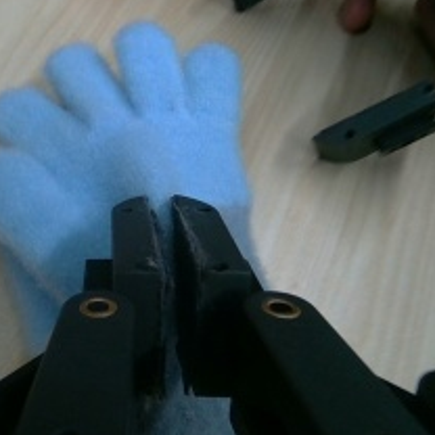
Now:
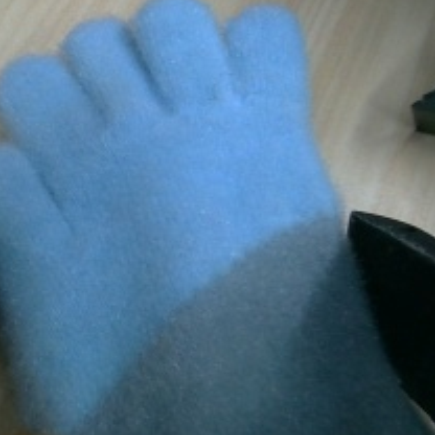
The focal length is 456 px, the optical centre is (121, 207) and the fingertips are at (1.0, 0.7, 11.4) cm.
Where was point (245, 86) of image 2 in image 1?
[195, 104]
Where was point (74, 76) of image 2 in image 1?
[57, 99]
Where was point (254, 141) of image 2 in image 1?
[198, 144]
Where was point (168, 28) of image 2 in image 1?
[141, 50]
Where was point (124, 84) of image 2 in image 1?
[102, 96]
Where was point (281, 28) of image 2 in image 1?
[225, 63]
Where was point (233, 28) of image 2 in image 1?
[190, 58]
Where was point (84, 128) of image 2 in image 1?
[72, 134]
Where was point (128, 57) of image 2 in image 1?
[107, 74]
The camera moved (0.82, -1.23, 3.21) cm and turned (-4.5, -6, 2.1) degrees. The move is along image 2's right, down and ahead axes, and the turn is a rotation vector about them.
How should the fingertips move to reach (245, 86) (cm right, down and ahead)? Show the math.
Same point in image 1: (195, 104)
Lens distortion: too large to triangulate
Depth by eye ≈ 9.2 cm
Right of the camera = (x - centre x) · depth / focal length = (245 - 121) · 9.2 / 456 = 2.5 cm
Down from the camera = (y - centre y) · depth / focal length = (86 - 207) · 9.2 / 456 = -2.4 cm
Offset = (right, down, depth) - fingertips = (2.5, -2.4, 9.2) - (1.0, 0.7, 11.4) = (1.5, -3.1, -2.2) cm
Is that point where the fingertips would close? no
